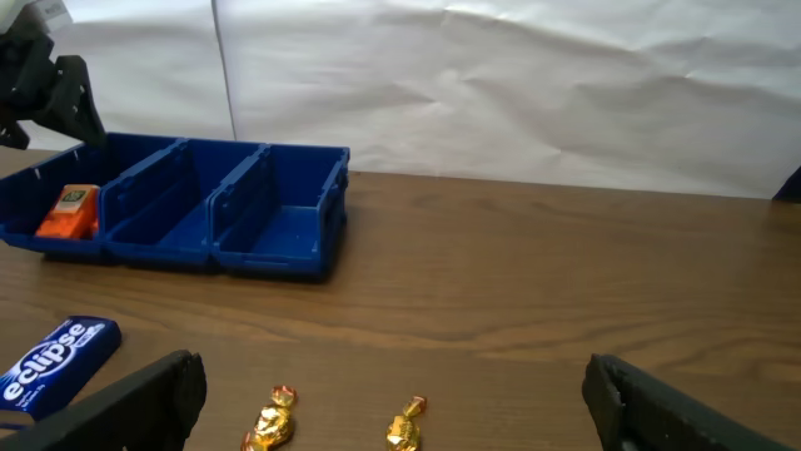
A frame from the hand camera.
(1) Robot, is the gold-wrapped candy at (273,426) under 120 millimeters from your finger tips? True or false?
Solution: false
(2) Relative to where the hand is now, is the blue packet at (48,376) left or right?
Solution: Hmm, left.
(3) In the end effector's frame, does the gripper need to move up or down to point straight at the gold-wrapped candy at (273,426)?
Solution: You'd move down.
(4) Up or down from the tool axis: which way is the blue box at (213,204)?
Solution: In the gripper's frame, the vertical direction toward the blue box at (213,204) is down.
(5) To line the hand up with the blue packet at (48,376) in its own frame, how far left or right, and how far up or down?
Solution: Move the gripper 0.221 meters to the left and 0.128 meters down.
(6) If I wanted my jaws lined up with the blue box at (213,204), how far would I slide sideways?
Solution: Looks like 0.167 meters to the left.
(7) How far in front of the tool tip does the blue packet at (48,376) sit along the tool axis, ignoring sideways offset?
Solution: Still 0.103 meters.
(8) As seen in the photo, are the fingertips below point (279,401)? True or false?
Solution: False.
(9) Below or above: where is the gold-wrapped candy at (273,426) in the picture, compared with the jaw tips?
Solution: In the picture, the gold-wrapped candy at (273,426) is below the jaw tips.
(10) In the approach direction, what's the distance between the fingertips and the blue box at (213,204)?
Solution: 0.249 meters or so.
